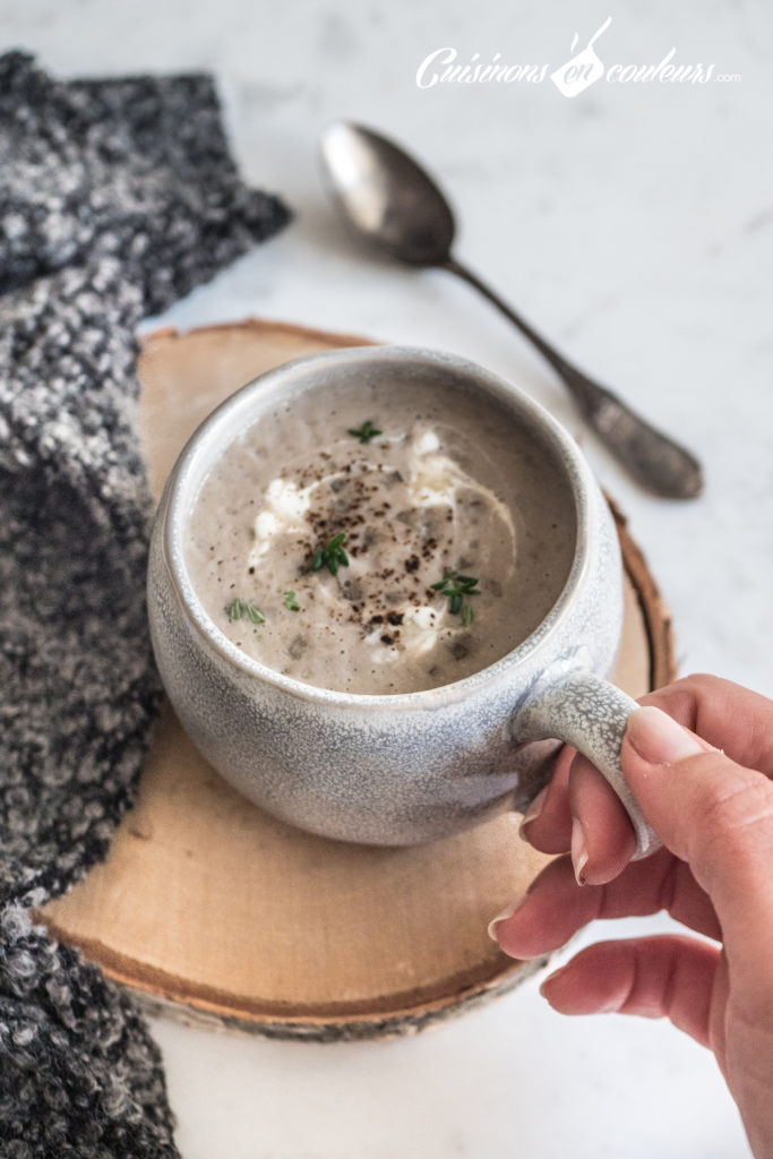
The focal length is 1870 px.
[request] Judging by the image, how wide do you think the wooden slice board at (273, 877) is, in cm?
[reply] 17.6 cm
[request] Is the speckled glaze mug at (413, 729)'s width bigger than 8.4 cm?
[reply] yes
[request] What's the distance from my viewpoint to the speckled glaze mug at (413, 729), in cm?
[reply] 41.0 cm
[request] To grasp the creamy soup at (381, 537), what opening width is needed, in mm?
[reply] 93 mm
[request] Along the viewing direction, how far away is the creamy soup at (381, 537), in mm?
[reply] 452 mm
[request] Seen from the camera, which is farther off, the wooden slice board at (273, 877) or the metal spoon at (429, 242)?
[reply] the metal spoon
